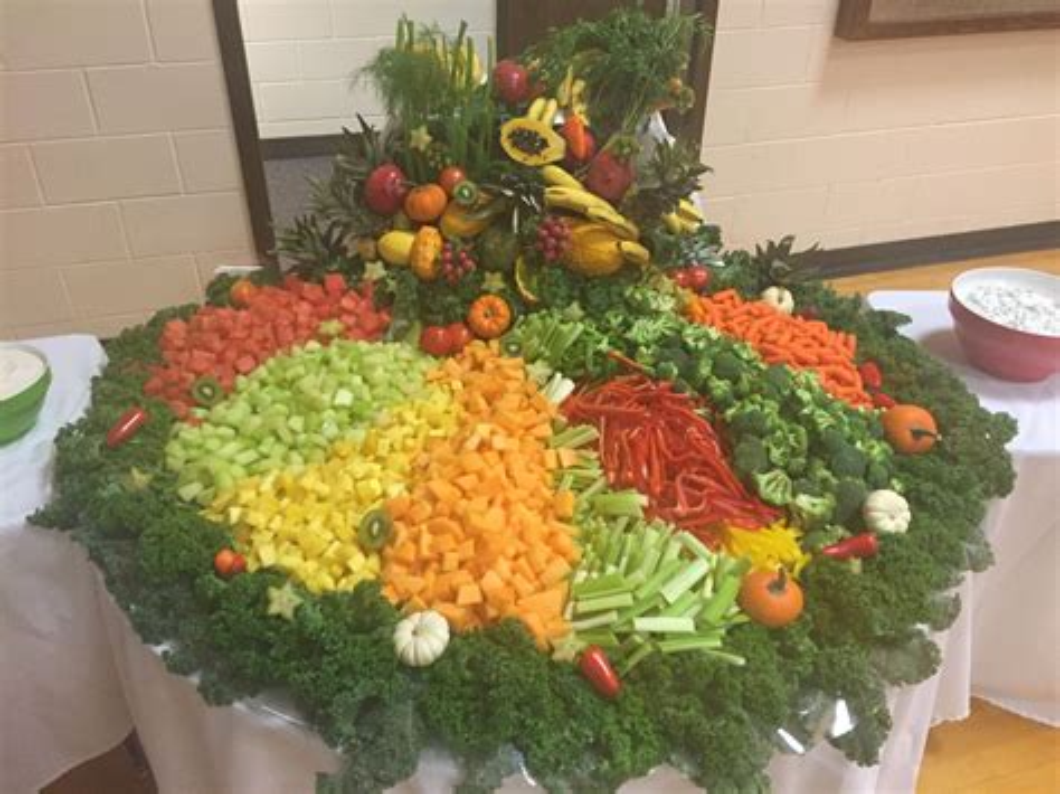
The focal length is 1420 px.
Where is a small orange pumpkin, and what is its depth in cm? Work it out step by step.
Location: (770, 598)
Endpoints: (741, 584), (801, 611)
Apparent size = √((801 − 741)² + (611 − 584)²) = 66 px
Real size ≈ 8.9 cm
Distance = focal length × real size ÷ apparent size = 1420 × 8.9 ÷ 66 = 191.5 cm
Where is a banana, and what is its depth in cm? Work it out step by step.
Location: (591, 209)
Endpoints: (546, 188), (638, 233)
Apparent size = √((638 − 546)² + (233 − 188)²) = 102 px
Real size ≈ 17.4 cm
Distance = focal length × real size ÷ apparent size = 1420 × 17.4 ÷ 102 = 242.2 cm
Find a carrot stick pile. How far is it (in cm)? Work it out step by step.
Location: (788, 341)
Endpoints: (696, 298), (871, 399)
Apparent size = √((871 − 696)² + (399 − 298)²) = 202 px
Real size ≈ 33.7 cm
Distance = focal length × real size ÷ apparent size = 1420 × 33.7 ÷ 202 = 236.9 cm
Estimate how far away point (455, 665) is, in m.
1.834
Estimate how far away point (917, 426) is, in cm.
219.1
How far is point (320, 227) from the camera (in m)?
2.565
